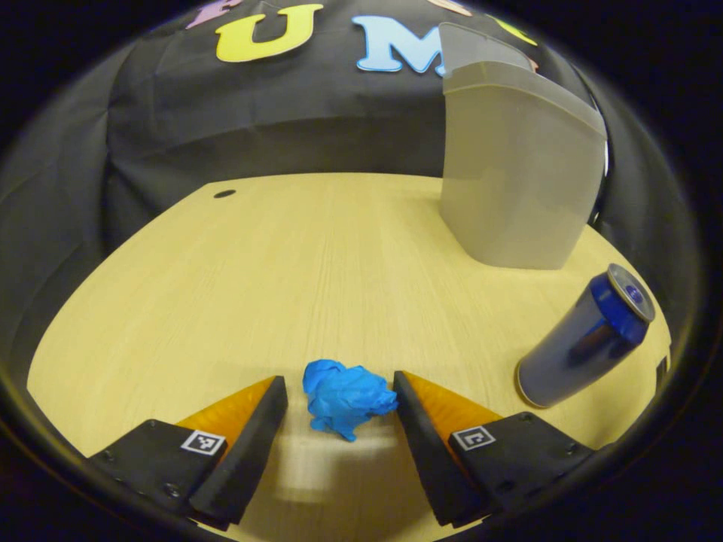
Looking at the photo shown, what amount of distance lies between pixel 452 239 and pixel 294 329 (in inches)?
10.75

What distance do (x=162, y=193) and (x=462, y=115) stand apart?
3.193 ft

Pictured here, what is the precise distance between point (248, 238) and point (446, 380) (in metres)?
0.331

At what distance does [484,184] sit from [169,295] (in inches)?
16.36

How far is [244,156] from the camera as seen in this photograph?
0.604m

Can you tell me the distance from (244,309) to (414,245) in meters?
0.236

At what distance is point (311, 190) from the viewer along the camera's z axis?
0.515 m

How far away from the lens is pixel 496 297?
0.246 meters

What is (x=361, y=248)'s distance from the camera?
31.7cm

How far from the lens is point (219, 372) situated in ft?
0.518

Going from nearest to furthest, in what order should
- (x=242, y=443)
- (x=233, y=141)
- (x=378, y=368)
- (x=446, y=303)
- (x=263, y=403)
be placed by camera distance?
1. (x=242, y=443)
2. (x=263, y=403)
3. (x=378, y=368)
4. (x=446, y=303)
5. (x=233, y=141)

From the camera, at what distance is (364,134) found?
58.4 cm

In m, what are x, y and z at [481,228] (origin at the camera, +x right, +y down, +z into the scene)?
(0.155, -0.062, 0.277)

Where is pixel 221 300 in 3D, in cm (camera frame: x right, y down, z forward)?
(-14.9, 3.6, 22.6)

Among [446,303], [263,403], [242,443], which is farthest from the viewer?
[446,303]

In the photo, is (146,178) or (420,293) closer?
(420,293)

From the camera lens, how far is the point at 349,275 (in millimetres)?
269

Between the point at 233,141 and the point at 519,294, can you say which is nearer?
the point at 519,294

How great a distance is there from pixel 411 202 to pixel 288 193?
0.270 metres

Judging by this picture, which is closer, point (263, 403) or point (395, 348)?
point (263, 403)

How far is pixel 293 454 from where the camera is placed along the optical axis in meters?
0.111

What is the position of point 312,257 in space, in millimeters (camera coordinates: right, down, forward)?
(-61, -19, 295)

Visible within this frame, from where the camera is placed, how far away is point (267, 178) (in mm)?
632
